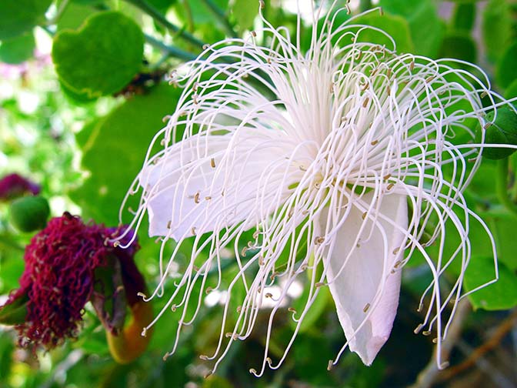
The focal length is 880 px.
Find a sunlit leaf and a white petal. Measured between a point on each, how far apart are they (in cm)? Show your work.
Sunlit leaf: at (120, 151), depth ≈ 20.9 cm
White petal: at (368, 275), depth ≈ 16.1 cm
Offset across the image ≈ 5.9 cm
Depth offset = 20.9 - 16.1 = 4.8 cm
Distance = √(offset across the image² + depth offset²) = √(5.9² + 4.8²) = 7.6 cm
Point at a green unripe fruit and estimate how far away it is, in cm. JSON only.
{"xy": [29, 213], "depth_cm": 20.4}
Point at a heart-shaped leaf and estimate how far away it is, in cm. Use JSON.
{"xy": [99, 54], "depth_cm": 19.4}
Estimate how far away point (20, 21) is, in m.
0.202
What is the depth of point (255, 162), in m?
0.178
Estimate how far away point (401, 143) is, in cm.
16.4
